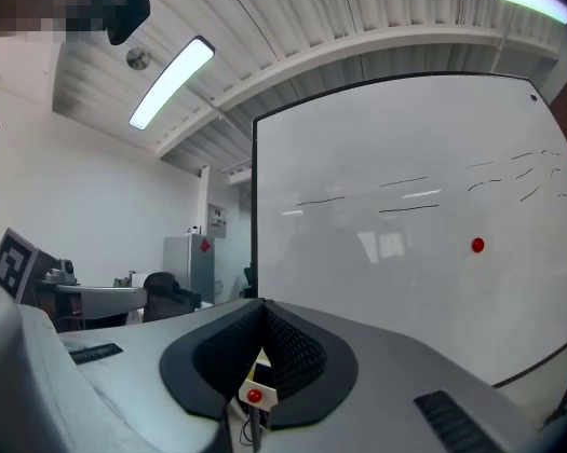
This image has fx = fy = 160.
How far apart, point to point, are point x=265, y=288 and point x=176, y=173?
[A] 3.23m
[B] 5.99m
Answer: A
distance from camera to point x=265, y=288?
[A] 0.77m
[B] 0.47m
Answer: B
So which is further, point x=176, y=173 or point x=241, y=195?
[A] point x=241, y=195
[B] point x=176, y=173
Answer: A
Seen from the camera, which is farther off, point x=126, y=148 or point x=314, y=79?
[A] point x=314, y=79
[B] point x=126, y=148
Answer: B
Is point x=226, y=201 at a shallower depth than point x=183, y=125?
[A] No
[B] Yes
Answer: A
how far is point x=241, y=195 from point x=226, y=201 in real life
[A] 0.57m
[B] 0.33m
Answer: A
